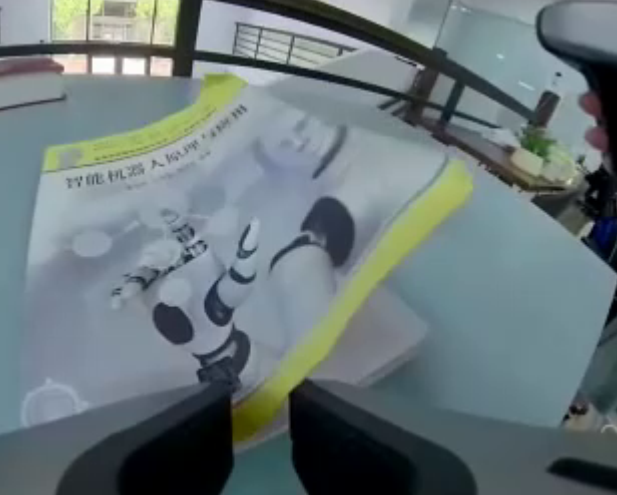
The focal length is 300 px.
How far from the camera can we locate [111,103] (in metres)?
0.345

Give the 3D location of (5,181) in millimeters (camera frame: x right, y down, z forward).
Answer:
(-237, -52, 163)

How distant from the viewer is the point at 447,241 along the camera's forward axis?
0.937 ft

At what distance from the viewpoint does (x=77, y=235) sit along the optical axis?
140mm

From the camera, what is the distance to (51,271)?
0.396ft

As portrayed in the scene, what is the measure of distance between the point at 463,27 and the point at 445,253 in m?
5.942

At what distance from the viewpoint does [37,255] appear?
0.407ft

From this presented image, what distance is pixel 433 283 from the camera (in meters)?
0.225

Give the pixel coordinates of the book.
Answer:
(207, 237)

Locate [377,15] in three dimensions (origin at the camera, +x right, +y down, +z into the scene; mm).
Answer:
(1097, -3323, 3695)

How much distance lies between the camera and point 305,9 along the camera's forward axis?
77.6 cm

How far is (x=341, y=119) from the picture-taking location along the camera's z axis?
0.566m
